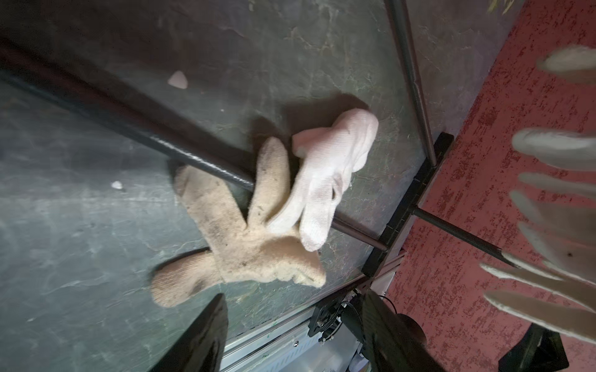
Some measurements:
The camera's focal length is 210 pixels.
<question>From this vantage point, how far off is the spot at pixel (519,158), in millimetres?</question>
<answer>Its depth is about 477mm.</answer>
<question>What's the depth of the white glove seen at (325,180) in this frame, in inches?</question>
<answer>The camera is 7in from the white glove seen at (325,180).</answer>
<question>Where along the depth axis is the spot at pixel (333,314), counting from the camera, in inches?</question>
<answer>Close to 15in.</answer>
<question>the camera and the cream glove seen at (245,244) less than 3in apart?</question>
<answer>No.</answer>
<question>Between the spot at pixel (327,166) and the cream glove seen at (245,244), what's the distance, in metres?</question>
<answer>Around 0.09m, point to point.</answer>
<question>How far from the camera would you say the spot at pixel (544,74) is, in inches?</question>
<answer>I'd say 18in.</answer>
